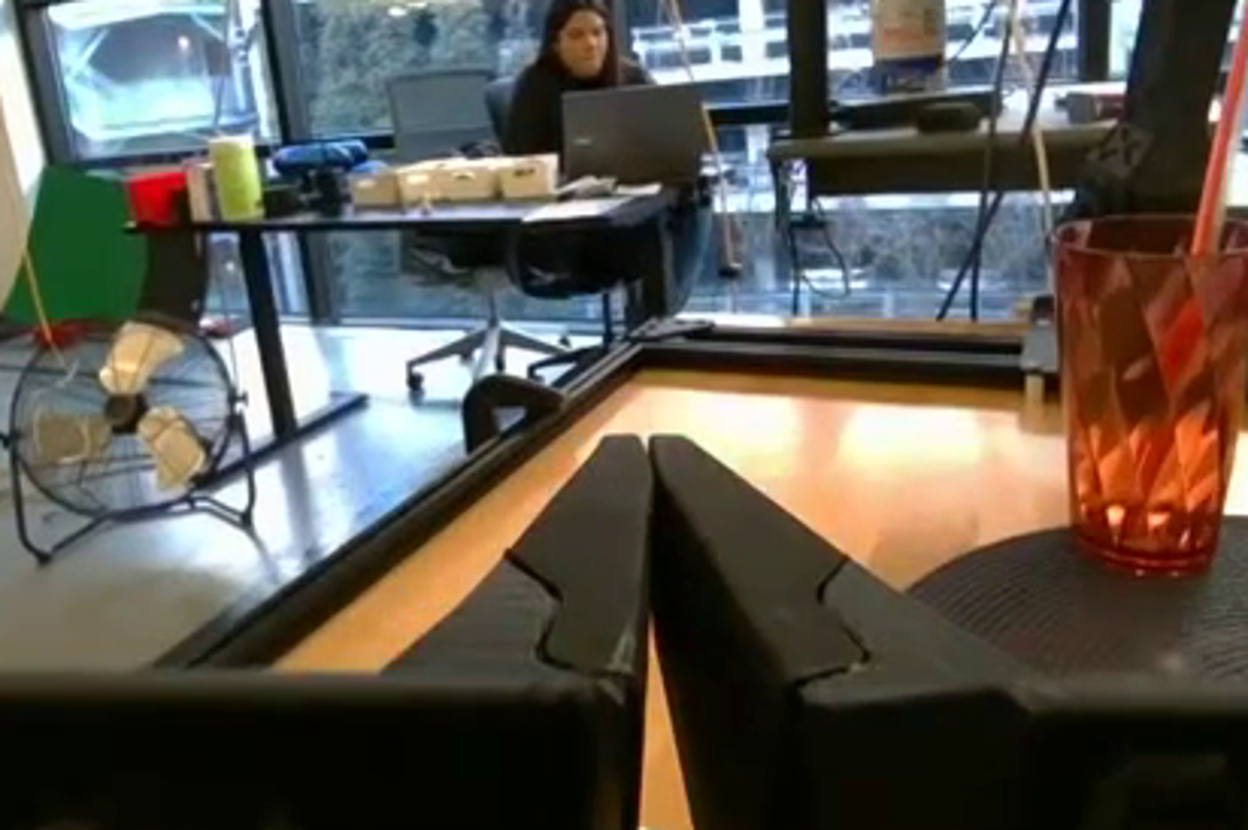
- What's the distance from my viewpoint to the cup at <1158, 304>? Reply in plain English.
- I'd estimate 0.434m.
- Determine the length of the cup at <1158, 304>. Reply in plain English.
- 0.173m.
